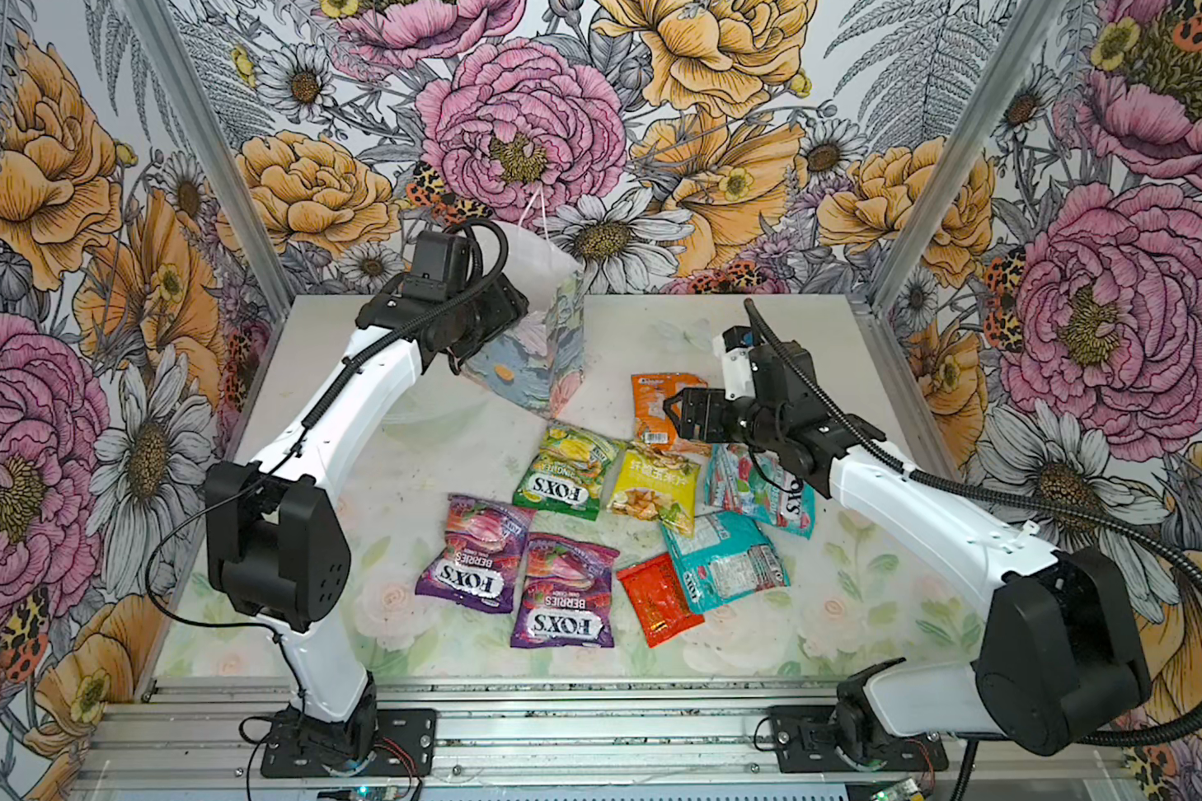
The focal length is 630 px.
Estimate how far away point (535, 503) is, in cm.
95.3
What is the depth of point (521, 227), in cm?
96.7
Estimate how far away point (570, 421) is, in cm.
105.7
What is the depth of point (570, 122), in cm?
99.6
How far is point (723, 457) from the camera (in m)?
0.97
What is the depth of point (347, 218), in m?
1.13
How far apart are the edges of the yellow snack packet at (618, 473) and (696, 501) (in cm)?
12.3
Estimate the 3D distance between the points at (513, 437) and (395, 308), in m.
0.45
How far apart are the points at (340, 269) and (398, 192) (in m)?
0.23
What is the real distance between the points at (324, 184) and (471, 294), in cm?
58.5
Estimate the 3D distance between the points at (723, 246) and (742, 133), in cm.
23.4
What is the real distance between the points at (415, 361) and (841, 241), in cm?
90.9
